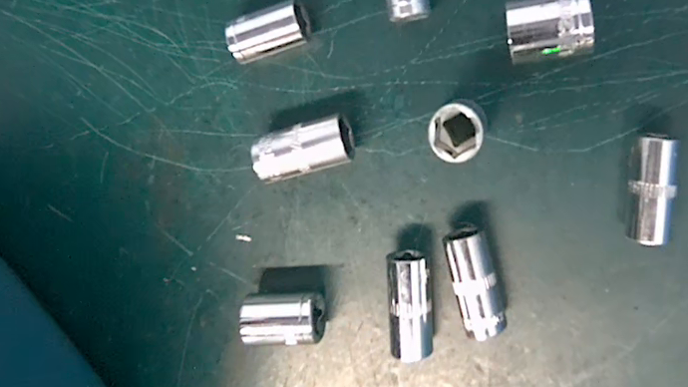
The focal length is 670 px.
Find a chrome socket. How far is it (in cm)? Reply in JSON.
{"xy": [302, 148], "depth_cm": 18.0}
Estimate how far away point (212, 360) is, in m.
0.202
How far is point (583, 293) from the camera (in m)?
0.184
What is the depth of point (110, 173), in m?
0.201
